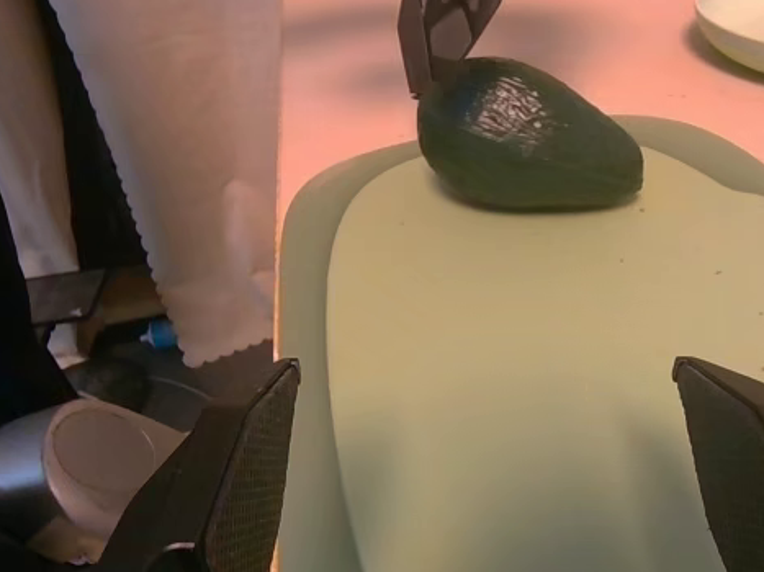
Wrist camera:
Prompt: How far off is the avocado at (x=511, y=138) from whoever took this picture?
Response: Around 9.0 inches.

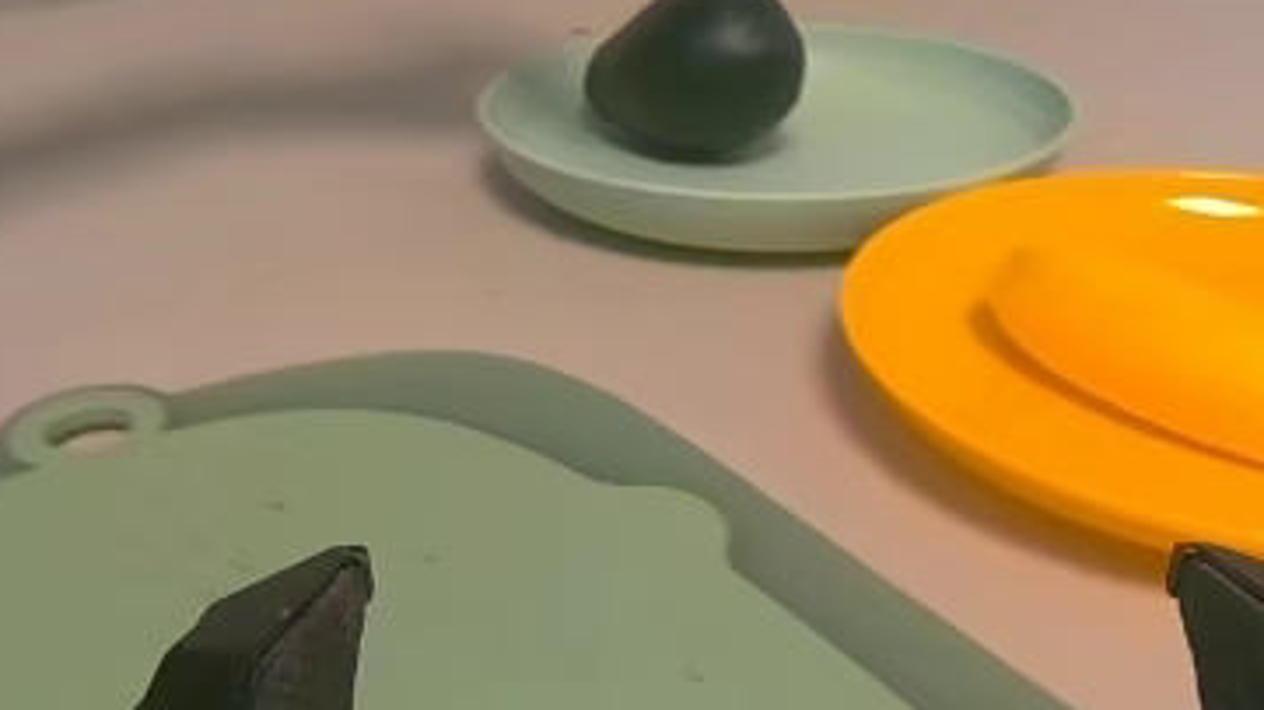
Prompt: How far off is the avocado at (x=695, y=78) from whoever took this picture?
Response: Around 15.3 inches.

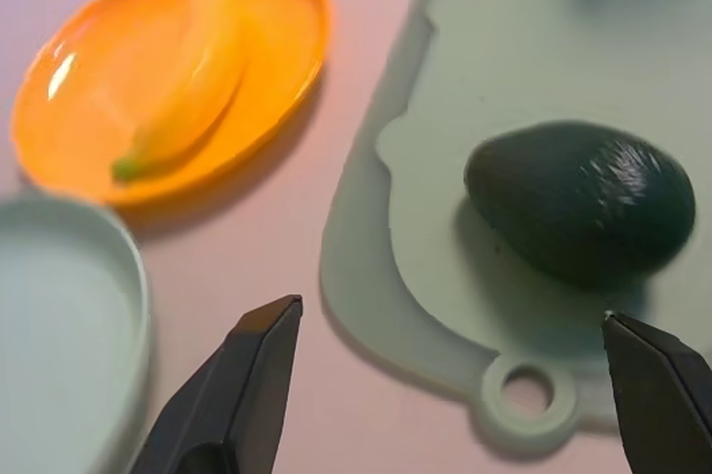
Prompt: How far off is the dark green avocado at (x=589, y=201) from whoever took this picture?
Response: Around 6.4 inches.

